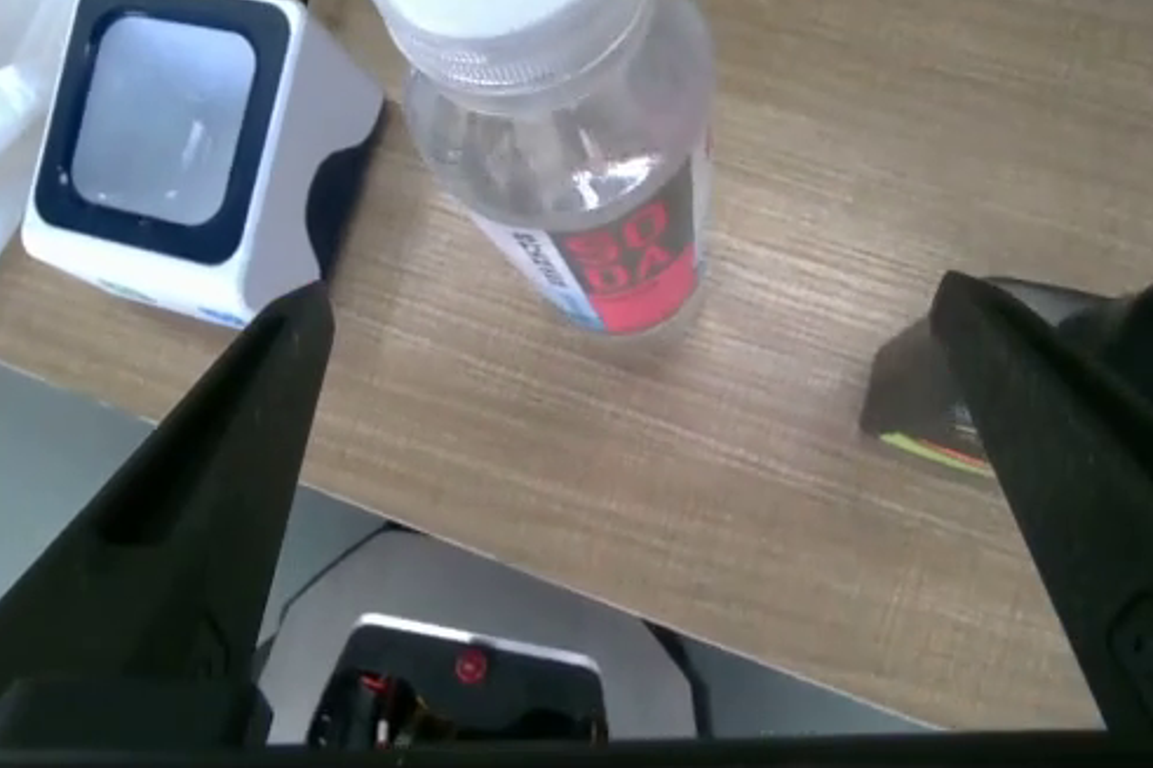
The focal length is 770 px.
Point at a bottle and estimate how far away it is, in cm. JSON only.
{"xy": [548, 135], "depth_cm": 11.4}
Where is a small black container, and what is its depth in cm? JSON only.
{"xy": [916, 391], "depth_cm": 20.7}
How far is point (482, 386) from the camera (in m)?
0.291
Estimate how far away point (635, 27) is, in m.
0.101
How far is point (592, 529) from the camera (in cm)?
27.6
